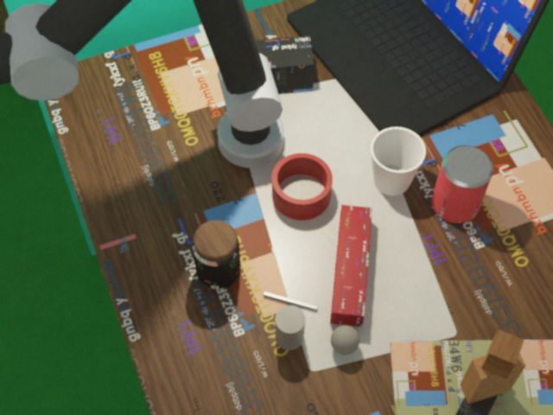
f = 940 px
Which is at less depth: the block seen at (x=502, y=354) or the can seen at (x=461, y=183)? I'd say the block.
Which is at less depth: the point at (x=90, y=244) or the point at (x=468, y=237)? I'd say the point at (x=468, y=237).
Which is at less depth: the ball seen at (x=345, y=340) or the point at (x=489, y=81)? I'd say the ball seen at (x=345, y=340).
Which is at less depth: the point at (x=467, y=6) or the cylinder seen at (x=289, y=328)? I'd say the cylinder seen at (x=289, y=328).
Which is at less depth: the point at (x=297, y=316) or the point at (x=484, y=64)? I'd say the point at (x=297, y=316).
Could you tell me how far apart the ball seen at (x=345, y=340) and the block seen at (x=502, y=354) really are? approx 0.8 ft
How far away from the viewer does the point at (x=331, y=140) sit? The depth is 5.0 ft.
